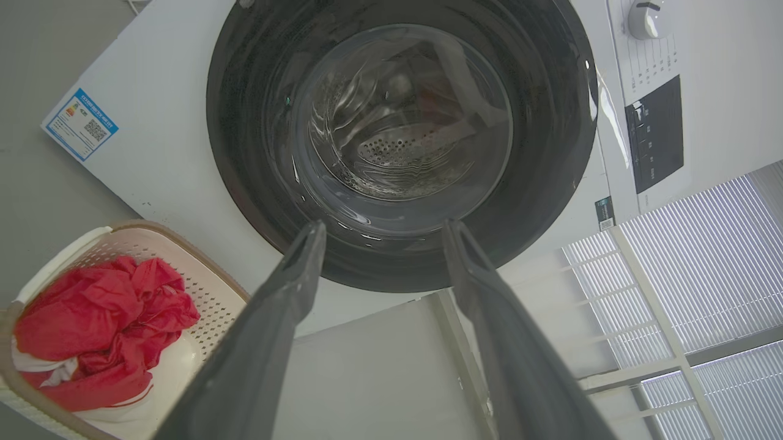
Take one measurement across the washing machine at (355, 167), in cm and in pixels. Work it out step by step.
True span ≈ 97.2 cm
Edge pixels: (85, 167), (691, 167)
Span in the image = 691 - 85 = 606 px
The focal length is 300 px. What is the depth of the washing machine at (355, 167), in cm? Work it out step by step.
Distance from the camera = focal length * true span / span in the image = 300 * 97.2 / 606 = 48.1 cm
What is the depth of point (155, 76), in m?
0.384
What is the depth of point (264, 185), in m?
0.440
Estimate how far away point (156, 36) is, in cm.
35.8
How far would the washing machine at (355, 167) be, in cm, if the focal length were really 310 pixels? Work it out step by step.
Distance from the camera = focal length * true span / span in the image = 310 * 97.2 / 606 = 49.7 cm
